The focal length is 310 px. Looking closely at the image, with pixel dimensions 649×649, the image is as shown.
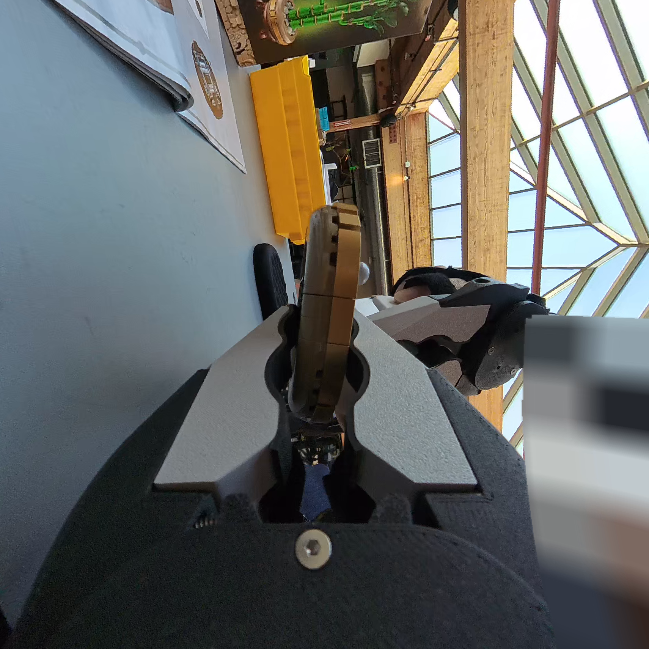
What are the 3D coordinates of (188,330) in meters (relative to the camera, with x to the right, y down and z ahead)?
(-0.081, 0.004, 0.180)

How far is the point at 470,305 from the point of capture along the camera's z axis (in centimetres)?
18.8

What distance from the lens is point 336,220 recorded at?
0.367ft

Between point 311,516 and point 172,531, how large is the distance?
0.15m

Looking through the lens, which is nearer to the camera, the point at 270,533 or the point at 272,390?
the point at 270,533

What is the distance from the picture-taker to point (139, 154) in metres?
0.15

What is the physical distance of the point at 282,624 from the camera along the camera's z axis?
1.60 inches

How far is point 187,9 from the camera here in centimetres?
26.0

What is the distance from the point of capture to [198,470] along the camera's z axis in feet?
0.21

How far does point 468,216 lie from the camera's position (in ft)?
14.44

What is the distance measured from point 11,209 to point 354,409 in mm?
109

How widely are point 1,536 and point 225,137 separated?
1.137ft

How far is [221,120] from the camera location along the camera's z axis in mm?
314

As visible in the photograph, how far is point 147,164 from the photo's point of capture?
0.16 m

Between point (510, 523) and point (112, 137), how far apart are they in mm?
190

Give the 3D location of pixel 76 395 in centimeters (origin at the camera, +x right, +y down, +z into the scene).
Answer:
(-7.9, 2.3, 9.6)

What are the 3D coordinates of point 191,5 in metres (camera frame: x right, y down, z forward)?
(-0.114, -0.272, 0.272)

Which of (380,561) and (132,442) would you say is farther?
(132,442)

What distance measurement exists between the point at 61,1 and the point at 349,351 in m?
0.16

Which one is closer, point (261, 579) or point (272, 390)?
point (261, 579)

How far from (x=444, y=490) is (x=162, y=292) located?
0.15 meters
